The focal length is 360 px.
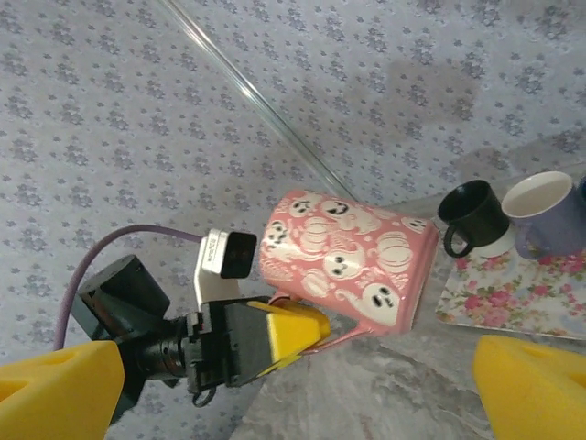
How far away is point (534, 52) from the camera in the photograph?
520 millimetres

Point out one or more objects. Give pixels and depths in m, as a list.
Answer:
- black mug [472,215]: 0.523 m
- pink ghost-and-pumpkin mug [343,261]: 0.237 m
- floral tray [513,289]: 0.505 m
- grey marbled tabletop [394,407]: 0.515 m
- white-lined lavender mug [549,215]: 0.447 m

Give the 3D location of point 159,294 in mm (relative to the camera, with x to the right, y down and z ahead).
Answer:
(-127, 70, 336)

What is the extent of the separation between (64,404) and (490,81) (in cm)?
68.8

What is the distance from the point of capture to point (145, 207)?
0.781m

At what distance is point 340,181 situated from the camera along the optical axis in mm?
1022

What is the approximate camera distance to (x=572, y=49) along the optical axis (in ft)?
1.615

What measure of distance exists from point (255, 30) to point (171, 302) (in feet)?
2.060

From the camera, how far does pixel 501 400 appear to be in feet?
0.270

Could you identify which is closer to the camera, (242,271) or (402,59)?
(242,271)

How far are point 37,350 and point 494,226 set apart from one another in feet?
2.694

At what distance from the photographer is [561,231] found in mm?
456

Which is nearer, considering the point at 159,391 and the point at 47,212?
the point at 47,212

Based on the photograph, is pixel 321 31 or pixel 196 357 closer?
pixel 196 357

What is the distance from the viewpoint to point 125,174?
2.528 ft

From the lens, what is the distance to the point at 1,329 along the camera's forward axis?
63.5 centimetres

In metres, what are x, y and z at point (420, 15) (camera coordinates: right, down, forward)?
(0.203, -0.330, 0.570)

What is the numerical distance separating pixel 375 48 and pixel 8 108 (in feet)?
2.327
